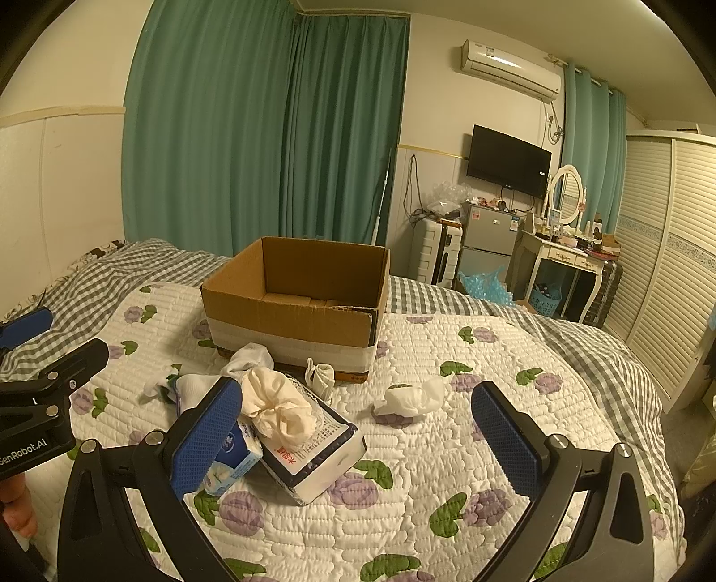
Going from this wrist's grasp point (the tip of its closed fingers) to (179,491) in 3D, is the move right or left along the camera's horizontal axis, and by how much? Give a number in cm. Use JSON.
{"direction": "left", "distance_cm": 5.0}

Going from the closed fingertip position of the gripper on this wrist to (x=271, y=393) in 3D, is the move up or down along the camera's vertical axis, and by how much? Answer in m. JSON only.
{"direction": "down", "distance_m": 0.044}

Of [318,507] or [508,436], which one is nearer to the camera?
[508,436]

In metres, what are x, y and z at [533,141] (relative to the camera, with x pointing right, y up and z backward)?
(1.466, 1.320, -1.662)

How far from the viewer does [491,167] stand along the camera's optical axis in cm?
178.3

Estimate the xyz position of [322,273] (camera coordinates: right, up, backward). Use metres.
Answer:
(-0.059, 0.045, -0.464)

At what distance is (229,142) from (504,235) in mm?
1855

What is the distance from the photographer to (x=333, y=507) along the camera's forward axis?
19.6 cm

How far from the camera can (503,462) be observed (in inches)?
2.75

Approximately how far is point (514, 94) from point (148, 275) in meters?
2.625

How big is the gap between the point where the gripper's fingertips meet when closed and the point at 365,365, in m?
0.194

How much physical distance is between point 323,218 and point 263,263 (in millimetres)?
1872

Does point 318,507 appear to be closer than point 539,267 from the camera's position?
Yes

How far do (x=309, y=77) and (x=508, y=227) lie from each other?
1.974 m

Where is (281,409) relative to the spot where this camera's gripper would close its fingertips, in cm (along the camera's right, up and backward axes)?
(-6.4, -5.4, -8.1)

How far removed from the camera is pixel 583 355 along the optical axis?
12.60 inches

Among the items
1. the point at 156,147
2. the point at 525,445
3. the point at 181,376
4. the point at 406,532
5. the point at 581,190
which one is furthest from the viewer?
the point at 581,190

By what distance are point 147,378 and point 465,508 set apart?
39.4 centimetres

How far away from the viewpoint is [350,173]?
6.694ft

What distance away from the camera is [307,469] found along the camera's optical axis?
0.610ft

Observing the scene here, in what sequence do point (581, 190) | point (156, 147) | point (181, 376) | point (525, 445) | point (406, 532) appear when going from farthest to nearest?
1. point (581, 190)
2. point (156, 147)
3. point (181, 376)
4. point (406, 532)
5. point (525, 445)

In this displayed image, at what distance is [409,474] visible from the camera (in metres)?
0.226

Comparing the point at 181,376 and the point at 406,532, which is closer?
the point at 406,532

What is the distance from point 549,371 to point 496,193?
6.678ft

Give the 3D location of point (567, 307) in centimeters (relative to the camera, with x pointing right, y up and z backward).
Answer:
(201.3, -6.8, -208.0)

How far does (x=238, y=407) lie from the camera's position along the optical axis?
96mm

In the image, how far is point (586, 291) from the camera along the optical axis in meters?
1.811
